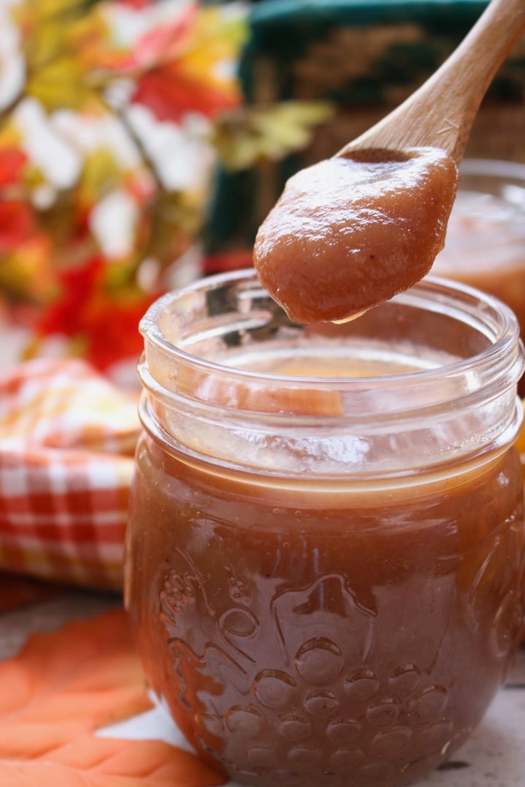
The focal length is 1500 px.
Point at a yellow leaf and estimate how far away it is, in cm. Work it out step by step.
Pixel: (267, 132)
Edge pixels: (216, 148), (333, 110)
Span in pixels = sqrt((333 - 216)^2 + (148 - 110)^2) = 123 px
Physical span ≈ 5.0 cm
Distance = focal length * physical span / span in pixels = 1500 * 5.0 / 123 = 61.0 cm
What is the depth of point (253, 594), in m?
0.39
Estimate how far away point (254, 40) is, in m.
0.64
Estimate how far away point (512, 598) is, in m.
0.41
